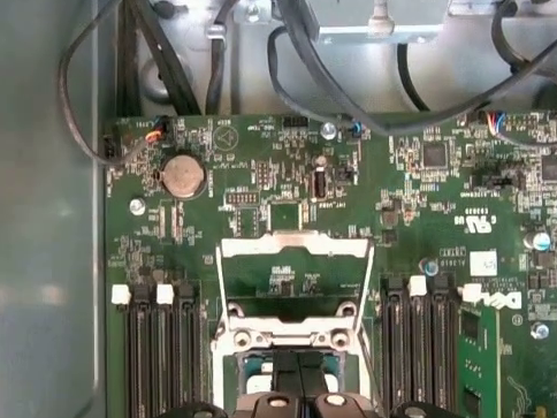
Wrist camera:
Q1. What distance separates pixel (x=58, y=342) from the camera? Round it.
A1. 7 in

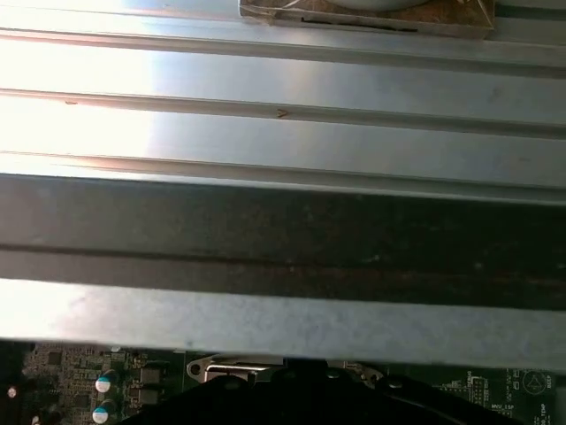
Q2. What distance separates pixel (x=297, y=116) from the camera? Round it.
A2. 9 in

